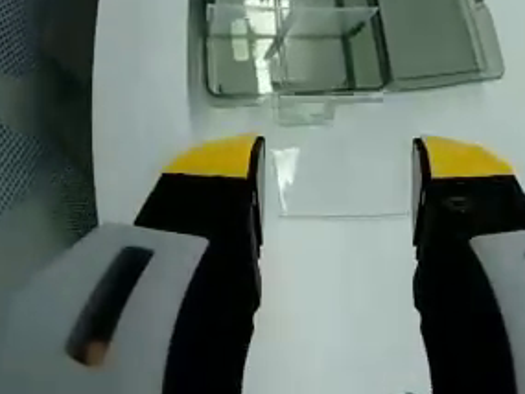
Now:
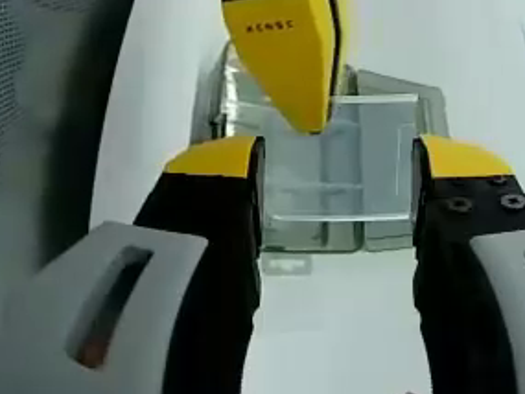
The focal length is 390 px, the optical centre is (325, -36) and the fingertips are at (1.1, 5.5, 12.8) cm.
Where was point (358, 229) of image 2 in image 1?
[383, 64]
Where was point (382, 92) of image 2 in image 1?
out of view
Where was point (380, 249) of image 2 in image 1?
[410, 88]
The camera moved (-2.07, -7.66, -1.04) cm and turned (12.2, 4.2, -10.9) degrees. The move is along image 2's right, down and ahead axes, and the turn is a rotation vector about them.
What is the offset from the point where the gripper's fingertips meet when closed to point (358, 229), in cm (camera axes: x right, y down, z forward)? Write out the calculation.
In image 1: (383, 64)
Lens distortion: too large to triangulate
Depth ≈ 24.4 cm
Right of the camera ≈ 2.5 cm
Down from the camera ≈ 20.0 cm
From the fingertips = (right, down, depth) - fingertips = (2.5, 20.0, 24.4) - (1.1, 5.5, 12.8) = (1.4, 14.5, 11.6) cm
Between the fingers? no
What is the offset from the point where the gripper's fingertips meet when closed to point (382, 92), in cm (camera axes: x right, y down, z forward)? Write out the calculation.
In image 1: out of view, so can't triangulate
Depth ≈ 35.1 cm
Right of the camera ≈ 5.4 cm
Down from the camera ≈ 12.1 cm
From the fingertips = (right, down, depth) - fingertips = (5.4, 12.1, 35.1) - (1.1, 5.5, 12.8) = (4.3, 6.6, 22.3) cm
Between the fingers? no
